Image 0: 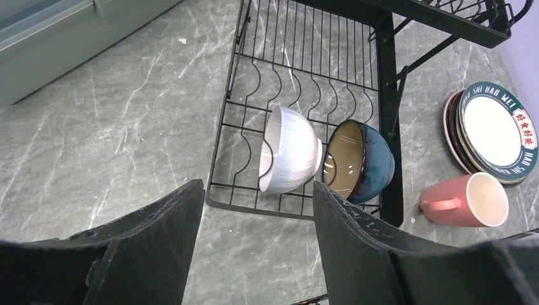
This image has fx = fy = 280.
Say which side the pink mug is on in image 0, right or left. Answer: right
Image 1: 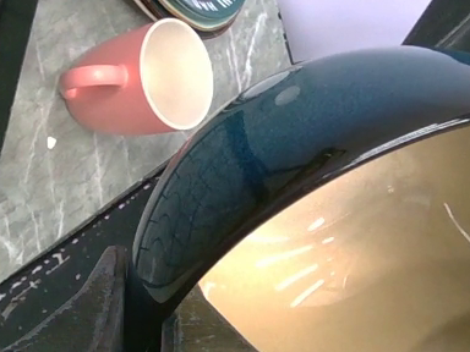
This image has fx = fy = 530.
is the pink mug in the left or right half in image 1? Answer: left
